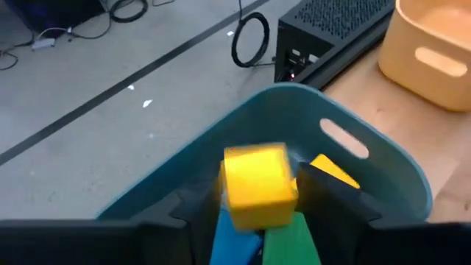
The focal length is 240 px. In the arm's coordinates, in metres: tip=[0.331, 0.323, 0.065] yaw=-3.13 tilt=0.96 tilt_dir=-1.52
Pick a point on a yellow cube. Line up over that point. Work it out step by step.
Yellow cube: pixel (262, 195)
Spot straight below the gripper: (259, 176)
Offset right in the image ~ 0.001 m
Offset up in the image ~ -0.013 m
Image right, in the arm's axes = (cos(yaw), sin(yaw)) = (cos(-3.13), sin(-3.13)) = (-1.000, -0.012)
Image up, in the arm's axes = (-sin(yaw), cos(yaw)) = (0.012, -1.000)
Move = offset right * image right + offset up * image up = 0.001 * (-1.000, -0.012) + (-0.013) * (0.012, -1.000) = (-0.001, 0.013) m
Goal = tip + move = (0.331, 0.323) + (-0.001, 0.013) = (0.330, 0.336) m
Distance to move = sqrt((-0.001)**2 + 0.013**2) = 0.013 m
Lined up before moving (within 0.02 m)? 0.013 < 0.02, so yes
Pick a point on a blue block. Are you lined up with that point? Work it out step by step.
Blue block: pixel (236, 245)
Spot straight below the gripper: (259, 176)
Offset right in the image ~ -0.012 m
Offset up in the image ~ -0.024 m
Image right, in the arm's axes = (cos(yaw), sin(yaw)) = (cos(-3.13), sin(-3.13)) = (-1.000, -0.012)
Image up, in the arm's axes = (-sin(yaw), cos(yaw)) = (0.012, -1.000)
Move = offset right * image right + offset up * image up = -0.012 * (-1.000, -0.012) + (-0.024) * (0.012, -1.000) = (0.012, 0.024) m
Goal = tip + move = (0.331, 0.323) + (0.012, 0.024) = (0.343, 0.347) m
Distance to move = sqrt(0.012**2 + 0.024**2) = 0.027 m
Lined up (within 0.02 m)? 0.027 >= 0.02, so no
